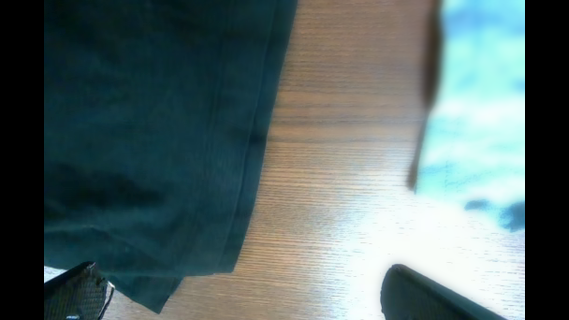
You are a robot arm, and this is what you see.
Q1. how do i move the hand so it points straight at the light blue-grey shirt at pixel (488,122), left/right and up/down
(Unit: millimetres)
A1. 126mm to the right; 28mm up

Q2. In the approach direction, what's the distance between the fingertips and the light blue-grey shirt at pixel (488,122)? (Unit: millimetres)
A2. 79mm

